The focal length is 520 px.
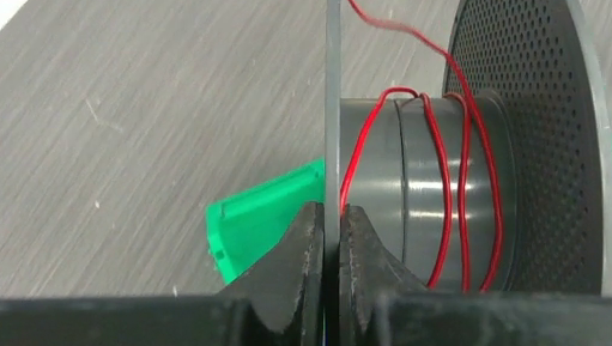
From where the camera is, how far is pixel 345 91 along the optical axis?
55.6 cm

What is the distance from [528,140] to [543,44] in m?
0.029

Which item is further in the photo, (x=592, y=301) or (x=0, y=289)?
(x=0, y=289)

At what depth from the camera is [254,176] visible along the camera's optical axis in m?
0.529

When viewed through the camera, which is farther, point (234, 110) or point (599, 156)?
point (234, 110)

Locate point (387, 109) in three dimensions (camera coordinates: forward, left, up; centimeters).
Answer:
(17.4, -2.8, 2.2)

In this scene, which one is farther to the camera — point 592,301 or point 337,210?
point 337,210

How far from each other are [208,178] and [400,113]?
1.240 feet

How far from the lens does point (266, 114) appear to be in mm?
549

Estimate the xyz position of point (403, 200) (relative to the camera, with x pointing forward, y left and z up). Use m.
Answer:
(0.165, -0.031, -0.009)

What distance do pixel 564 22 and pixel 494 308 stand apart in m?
0.122

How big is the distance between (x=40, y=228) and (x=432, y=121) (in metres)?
0.462

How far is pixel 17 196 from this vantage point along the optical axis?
1.725 feet

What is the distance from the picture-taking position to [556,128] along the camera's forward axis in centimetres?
13.7

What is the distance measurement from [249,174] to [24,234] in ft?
0.728

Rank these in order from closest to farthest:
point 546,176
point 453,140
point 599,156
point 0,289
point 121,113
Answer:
point 599,156, point 546,176, point 453,140, point 0,289, point 121,113

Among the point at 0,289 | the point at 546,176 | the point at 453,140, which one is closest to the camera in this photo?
the point at 546,176

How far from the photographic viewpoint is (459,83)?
0.691ft

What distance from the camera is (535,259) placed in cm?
14.7

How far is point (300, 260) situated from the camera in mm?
98

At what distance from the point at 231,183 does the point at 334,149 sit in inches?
16.13

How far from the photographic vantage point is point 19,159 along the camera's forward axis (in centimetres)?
53.7

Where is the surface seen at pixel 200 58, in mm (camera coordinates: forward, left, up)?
(570, 114, 127)
